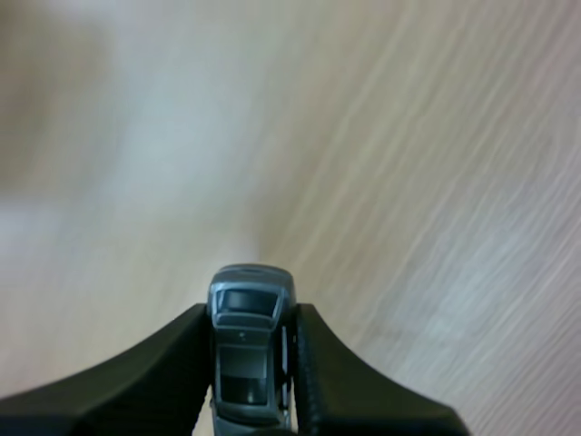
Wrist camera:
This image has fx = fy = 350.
Can you tell if the car @ (247, 345) is more than 69 millimetres away from the camera? Answer yes or no.
Answer: yes
What's the z-distance of the surface at (239, 169) from the camera? Report lengths in millimetres.
Answer: about 163 millimetres
Let me know how far beyond the surface at (258, 43) the surface at (12, 183) sits along the viewing direction. Report lengths in millimetres.
Answer: about 27 millimetres
Is it the case that the surface at (341, 349) is closer to the camera than the surface at (485, 315)? Answer yes or no.
Answer: yes
What's the distance to the surface at (435, 43) from the camera position? Report lengths in millimetres.
Answer: about 144 millimetres
How far does the camera sit from the surface at (108, 42)? Report lengths in millimetres.
Answer: about 163 millimetres
how far apart the car @ (247, 345) and the surface at (258, 43)
Report lengths in millimetres.
Answer: about 126 millimetres
